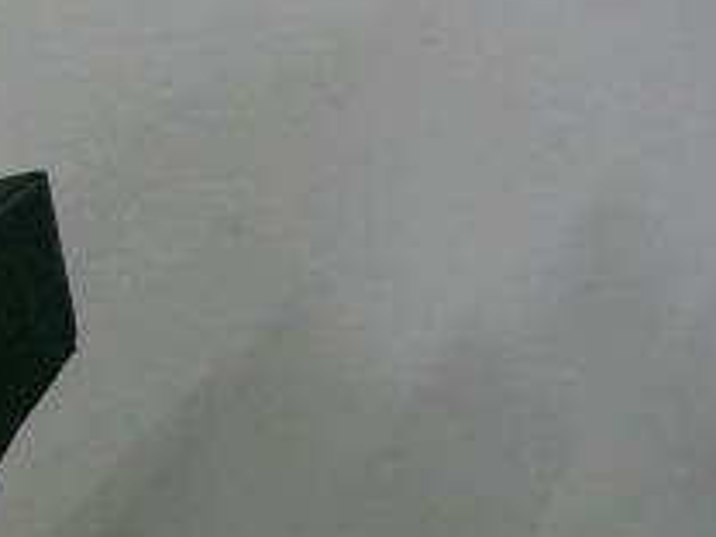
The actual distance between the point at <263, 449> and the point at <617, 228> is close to 3.0 in.
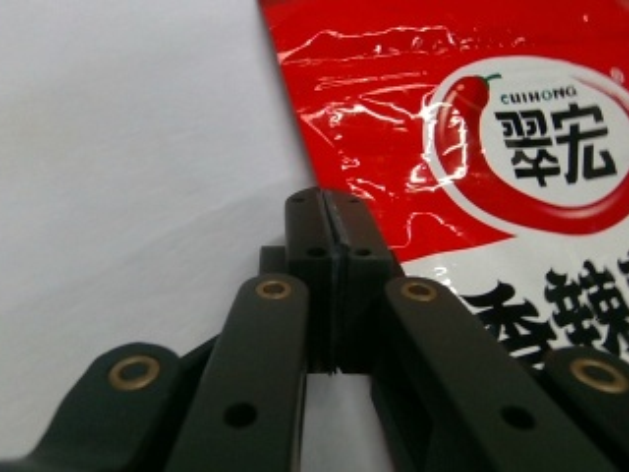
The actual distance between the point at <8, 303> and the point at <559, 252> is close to 5.6 in.
